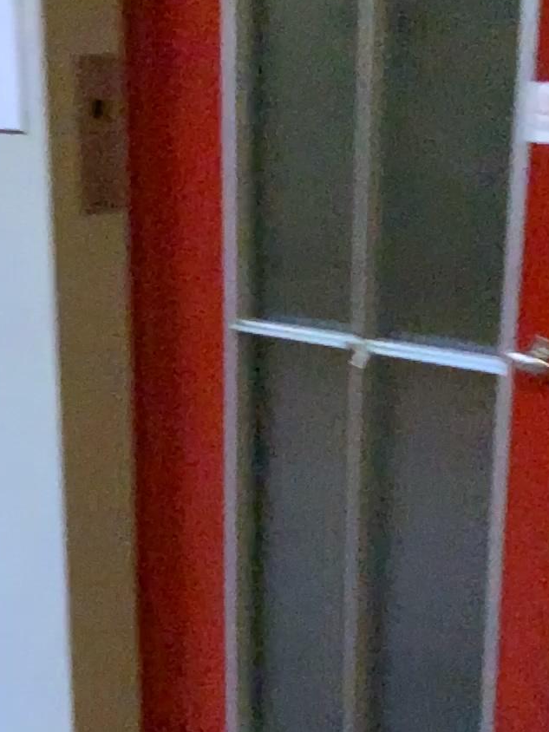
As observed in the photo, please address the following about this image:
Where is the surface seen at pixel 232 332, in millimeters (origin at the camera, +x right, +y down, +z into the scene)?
(-75, -58, 2449)

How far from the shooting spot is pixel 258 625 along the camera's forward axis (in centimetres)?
320

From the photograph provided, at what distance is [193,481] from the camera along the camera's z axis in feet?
8.16

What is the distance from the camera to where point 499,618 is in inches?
84.9

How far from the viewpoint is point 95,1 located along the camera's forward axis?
2364 mm

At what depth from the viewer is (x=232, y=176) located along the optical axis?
2.39 metres

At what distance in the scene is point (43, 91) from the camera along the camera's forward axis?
7.53ft

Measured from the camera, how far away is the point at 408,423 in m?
4.12

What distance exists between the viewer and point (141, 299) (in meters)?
2.53

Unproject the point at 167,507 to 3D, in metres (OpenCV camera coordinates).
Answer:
(-0.20, 0.27, 2.58)

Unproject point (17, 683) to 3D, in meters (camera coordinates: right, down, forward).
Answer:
(-0.49, 0.61, 2.61)

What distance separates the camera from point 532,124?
1.97 metres
